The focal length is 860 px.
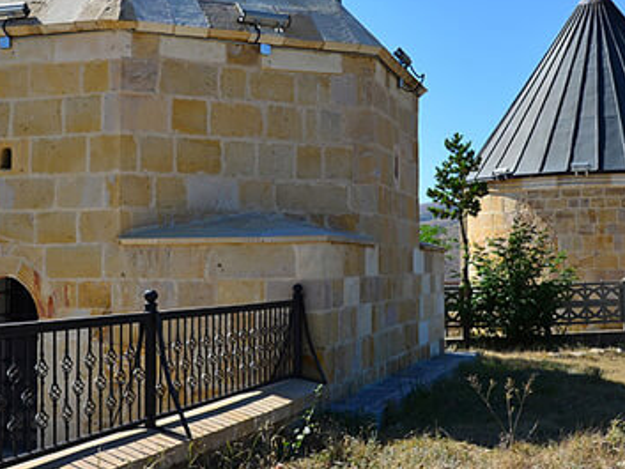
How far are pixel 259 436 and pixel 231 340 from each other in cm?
87

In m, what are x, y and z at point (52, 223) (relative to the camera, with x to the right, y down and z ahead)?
(-2.63, -0.11, 8.78)

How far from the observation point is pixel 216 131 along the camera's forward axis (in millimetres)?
8978

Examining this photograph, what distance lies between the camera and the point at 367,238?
9.52m

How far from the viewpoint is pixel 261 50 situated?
914 cm

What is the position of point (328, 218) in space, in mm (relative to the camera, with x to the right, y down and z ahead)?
(179, -179, 9477)

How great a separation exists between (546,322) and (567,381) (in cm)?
580

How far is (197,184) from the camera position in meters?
8.89

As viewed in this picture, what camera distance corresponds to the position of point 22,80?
891 centimetres

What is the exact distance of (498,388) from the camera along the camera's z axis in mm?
9794

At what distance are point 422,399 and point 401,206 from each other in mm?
3021

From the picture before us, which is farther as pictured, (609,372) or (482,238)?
(482,238)

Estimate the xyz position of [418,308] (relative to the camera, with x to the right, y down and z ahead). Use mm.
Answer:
(1479, 1030, 11894)

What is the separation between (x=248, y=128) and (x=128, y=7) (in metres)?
1.73

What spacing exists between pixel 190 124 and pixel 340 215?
194 cm

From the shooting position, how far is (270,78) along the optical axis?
9.24m

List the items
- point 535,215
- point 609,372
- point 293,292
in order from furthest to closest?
point 535,215 > point 609,372 > point 293,292

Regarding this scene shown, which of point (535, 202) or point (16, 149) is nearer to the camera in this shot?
point (16, 149)

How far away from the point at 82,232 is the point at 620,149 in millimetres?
14659

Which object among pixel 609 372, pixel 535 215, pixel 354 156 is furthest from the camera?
pixel 535 215

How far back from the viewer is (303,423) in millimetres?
7373

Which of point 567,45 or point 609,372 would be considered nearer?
point 609,372

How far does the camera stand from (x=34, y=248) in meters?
8.85
